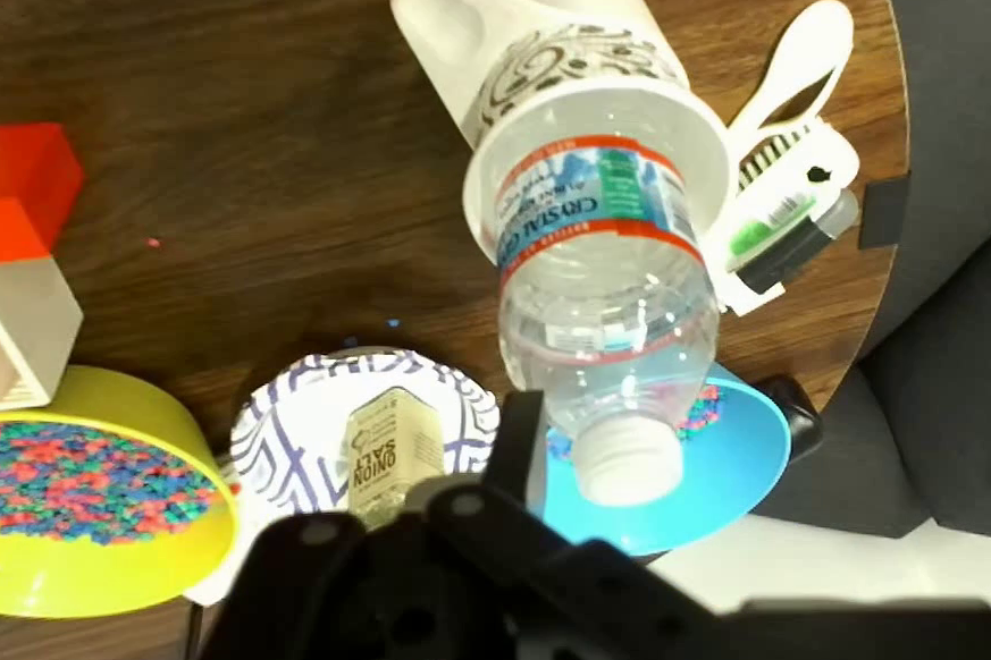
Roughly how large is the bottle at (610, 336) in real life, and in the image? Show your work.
Physical size ≈ 11.2 cm
Opposite edges: (595, 119), (622, 505)
Size in pixels = √((622 − 595)² + (505 − 119)²) = 387 px
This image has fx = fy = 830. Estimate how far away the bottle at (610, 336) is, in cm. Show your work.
Distance from the camera = focal length × physical size ÷ size in pixels = 830 × 11.2 ÷ 387 = 24.0 cm
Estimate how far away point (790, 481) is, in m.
1.715
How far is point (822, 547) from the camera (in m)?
1.925
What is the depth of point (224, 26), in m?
0.350
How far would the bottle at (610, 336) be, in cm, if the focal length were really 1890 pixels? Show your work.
Distance from the camera = focal length × physical size ÷ size in pixels = 1890 × 11.2 ÷ 387 = 54.7 cm
